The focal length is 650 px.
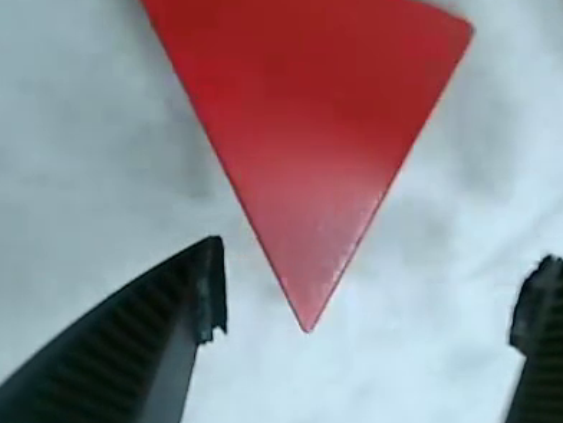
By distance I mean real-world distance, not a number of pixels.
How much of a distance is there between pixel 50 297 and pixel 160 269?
0.134ft

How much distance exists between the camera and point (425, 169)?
13.1 cm

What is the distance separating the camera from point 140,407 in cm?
9.0

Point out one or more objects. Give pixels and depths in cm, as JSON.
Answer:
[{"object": "red triangle", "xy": [285, 68], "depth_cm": 11.5}]

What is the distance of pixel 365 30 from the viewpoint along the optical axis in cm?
11.3

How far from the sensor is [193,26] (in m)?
0.11

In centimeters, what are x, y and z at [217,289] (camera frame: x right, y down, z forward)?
(-1.2, 1.5, 12.4)

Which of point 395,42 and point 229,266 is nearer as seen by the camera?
point 395,42

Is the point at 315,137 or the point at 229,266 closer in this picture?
the point at 315,137

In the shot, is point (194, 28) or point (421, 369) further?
point (421, 369)

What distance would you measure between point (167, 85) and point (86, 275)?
1.88 inches

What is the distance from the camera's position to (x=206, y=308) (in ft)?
0.39

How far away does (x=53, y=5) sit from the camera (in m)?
0.11

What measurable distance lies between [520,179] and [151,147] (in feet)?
0.24

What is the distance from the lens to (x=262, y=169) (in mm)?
122

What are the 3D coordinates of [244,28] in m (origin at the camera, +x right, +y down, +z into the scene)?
(-0.006, -0.032, 0.111)

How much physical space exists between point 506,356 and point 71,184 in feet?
0.34

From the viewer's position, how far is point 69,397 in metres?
0.09
